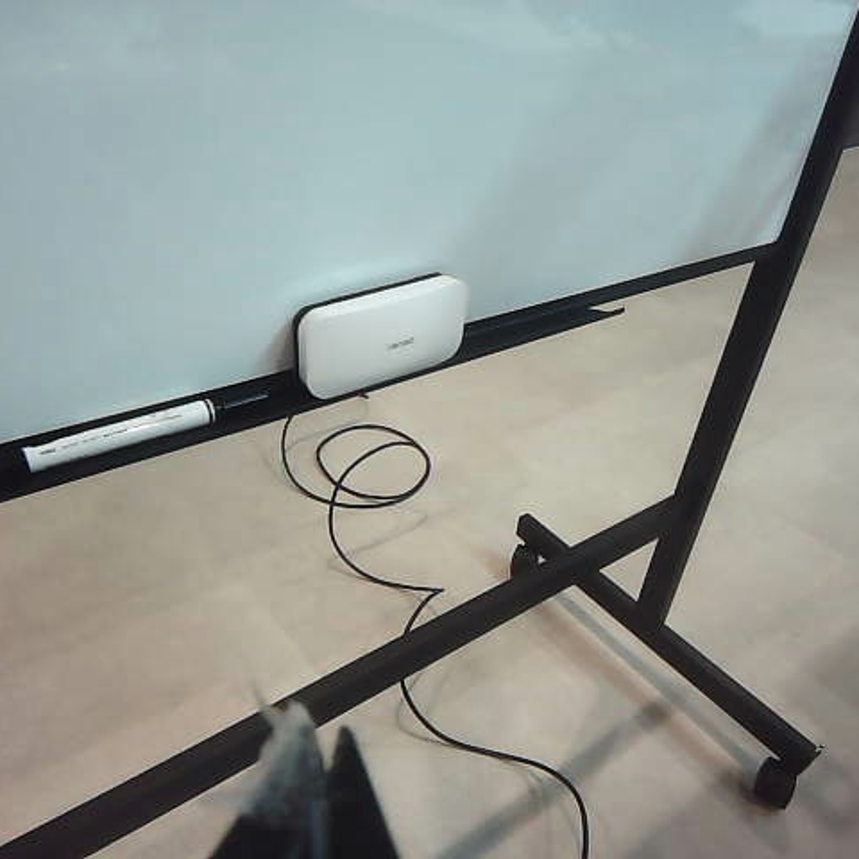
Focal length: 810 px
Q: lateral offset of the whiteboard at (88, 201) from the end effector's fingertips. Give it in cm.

15.0 cm left

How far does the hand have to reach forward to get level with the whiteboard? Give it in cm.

Approximately 34.7 cm

